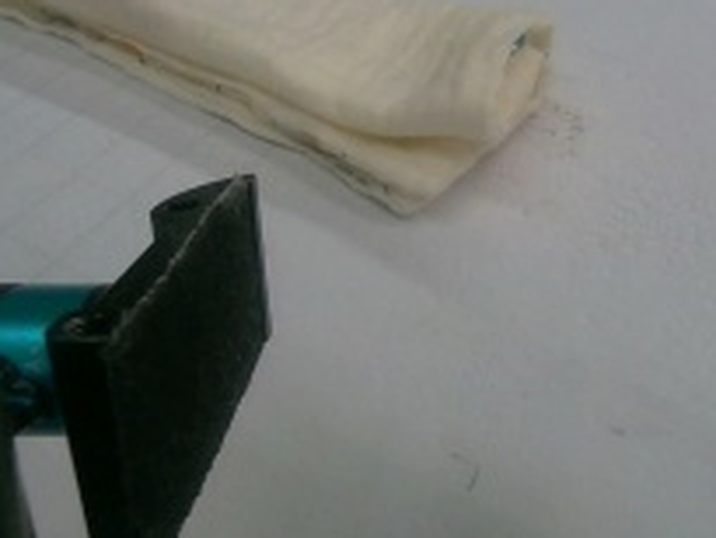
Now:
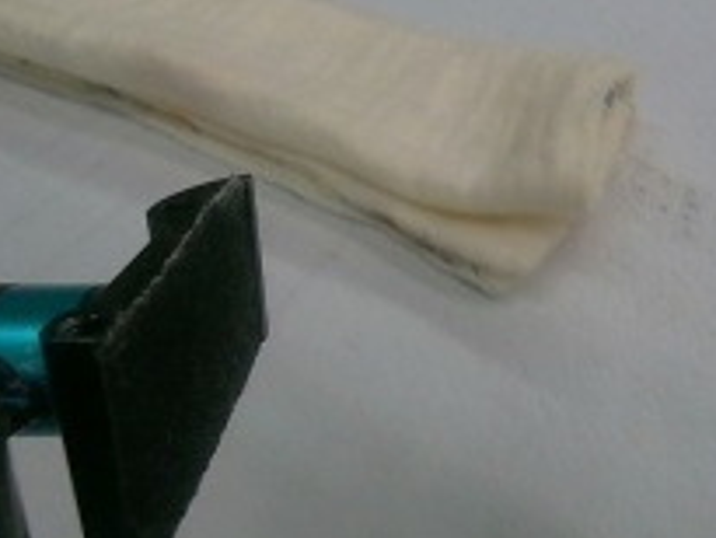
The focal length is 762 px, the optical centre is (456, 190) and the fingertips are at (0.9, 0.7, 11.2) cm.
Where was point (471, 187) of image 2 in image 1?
[387, 110]
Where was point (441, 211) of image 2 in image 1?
[360, 133]
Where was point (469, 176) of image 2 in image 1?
[388, 102]
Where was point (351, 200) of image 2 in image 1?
[279, 124]
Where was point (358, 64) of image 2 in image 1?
[302, 9]
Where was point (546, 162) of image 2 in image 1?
[454, 88]
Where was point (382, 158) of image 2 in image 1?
[308, 83]
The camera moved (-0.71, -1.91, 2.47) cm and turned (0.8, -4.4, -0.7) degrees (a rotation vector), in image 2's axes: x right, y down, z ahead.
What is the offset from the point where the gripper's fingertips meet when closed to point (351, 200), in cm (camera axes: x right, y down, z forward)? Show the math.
Same point in image 1: (279, 124)
Lens distortion: small
Without the rotation = (279, 124) rotated by (-0.8, 4.4, 0.7) degrees = (341, 134)
Shift in y = 134 − 200 = -66 px
Pixels from centre = 134 − 190 = -56 px
Depth = (focal length × move down − pixels from centre × move ahead) / shift = (762 × (-1.91) − (-56) × 2.47) / (-66) = (-1455.42 − (-138.32)) / (-66) = -1317.1 / (-66) = 20.0 cm
Right of the camera = (x − centre x) × depth / focal length = (351 − 456) × 20.0 / 762 = -2.8 cm
Down from the camera = (y − centre y) × depth / focal length = (200 − 190) × 20.0 / 762 = 0.3 cm
Offset = (right, down, depth) − fingertips = (-2.8, 0.3, 20.0) − (0.9, 0.7, 11.2) = (-3.7, -0.4, 8.8) cm
If I closed now, would that point be between the fingertips? no
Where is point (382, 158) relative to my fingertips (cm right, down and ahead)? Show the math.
Same point in image 1: (308, 83)
Lens distortion: small
Without the rotation = (308, 83) rotated by (-0.8, 4.4, 0.7) degrees = (369, 94)
Shift in y = 94 − 158 = -64 px
Pixels from centre = 94 − 190 = -96 px
Depth = (focal length × move down − pixels from centre × move ahead) / shift = (762 × (-1.91) − (-96) × 2.47) / (-64) = (-1455.42 − (-237.12)) / (-64) = -1218.3 / (-64) = 19.0 cm
Right of the camera = (x − centre x) × depth / focal length = (382 − 456) × 19.0 / 762 = -1.8 cm
Down from the camera = (y − centre y) × depth / focal length = (158 − 190) × 19.0 / 762 = -0.8 cm
Offset = (right, down, depth) − fingertips = (-1.8, -0.8, 19.0) − (0.9, 0.7, 11.2) = (-2.7, -1.5, 7.8) cm
If I closed now, would that point be between the fingertips? no
